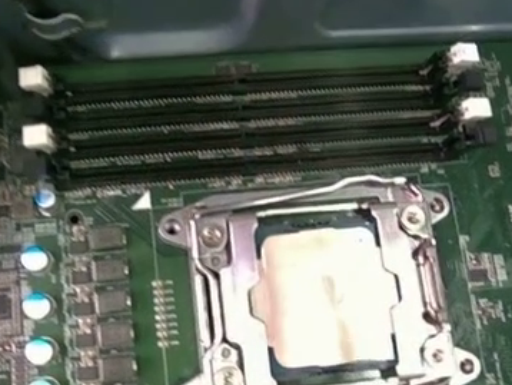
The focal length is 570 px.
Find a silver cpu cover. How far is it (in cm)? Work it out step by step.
Location: (318, 285)
Edge pixels: (195, 317), (442, 285)
Size in the image = √((442 - 195)² + (317 - 285)²) = 249 px
Actual size ≈ 8.4 cm
Distance from the camera = focal length · actual size / size in the image = 570 · 8.4 / 249 = 19.2 cm
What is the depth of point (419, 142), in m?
0.20
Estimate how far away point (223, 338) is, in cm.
18.2
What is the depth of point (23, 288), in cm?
18.4
